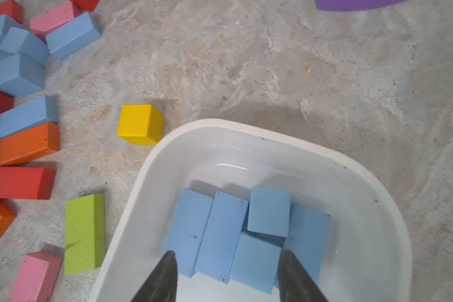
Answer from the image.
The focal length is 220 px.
**Counting everything to the gripper's left as seen by the camera, is the orange block seen at (33, 143) one of the things counted?**
yes

**Would a small leftward step of the gripper, as seen by the wrist camera, shrink its side-to-side gap to the orange block seen at (33, 143)?**
yes

